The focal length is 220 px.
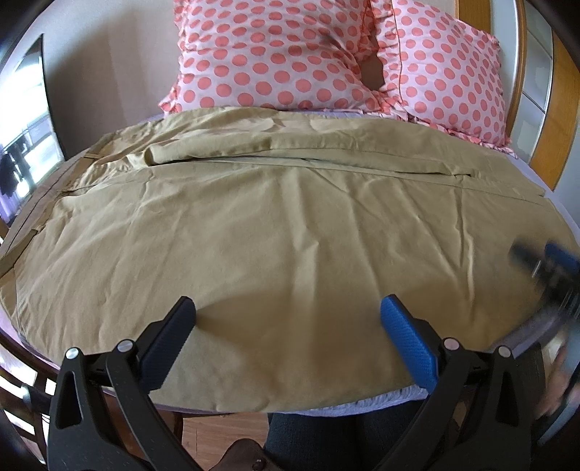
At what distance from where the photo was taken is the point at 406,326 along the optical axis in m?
0.082

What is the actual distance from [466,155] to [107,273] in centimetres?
45.7

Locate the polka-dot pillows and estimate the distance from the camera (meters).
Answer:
(276, 62), 0.319 meters

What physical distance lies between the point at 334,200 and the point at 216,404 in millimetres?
165

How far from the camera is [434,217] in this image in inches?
6.61

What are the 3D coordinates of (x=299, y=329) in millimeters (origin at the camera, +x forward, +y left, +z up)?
(108, -5, -48)

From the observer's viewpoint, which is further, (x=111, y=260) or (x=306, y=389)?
(x=111, y=260)

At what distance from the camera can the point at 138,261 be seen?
0.438 feet

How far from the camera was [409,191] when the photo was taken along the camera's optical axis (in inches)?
7.62

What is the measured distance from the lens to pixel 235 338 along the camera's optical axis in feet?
0.341

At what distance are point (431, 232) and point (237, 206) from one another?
6.25 inches

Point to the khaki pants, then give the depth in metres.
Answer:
[272,225], 0.160 metres

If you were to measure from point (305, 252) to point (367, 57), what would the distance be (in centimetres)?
55.1

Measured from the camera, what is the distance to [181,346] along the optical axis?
8.7 centimetres

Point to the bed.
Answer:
[566,214]

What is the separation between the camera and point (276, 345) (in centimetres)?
10.2

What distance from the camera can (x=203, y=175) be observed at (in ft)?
0.661

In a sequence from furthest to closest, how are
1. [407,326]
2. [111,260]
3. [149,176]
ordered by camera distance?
[149,176] → [111,260] → [407,326]

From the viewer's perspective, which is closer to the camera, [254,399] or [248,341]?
[254,399]

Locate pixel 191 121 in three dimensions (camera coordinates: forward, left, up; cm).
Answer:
(30.6, 16.0, 18.8)
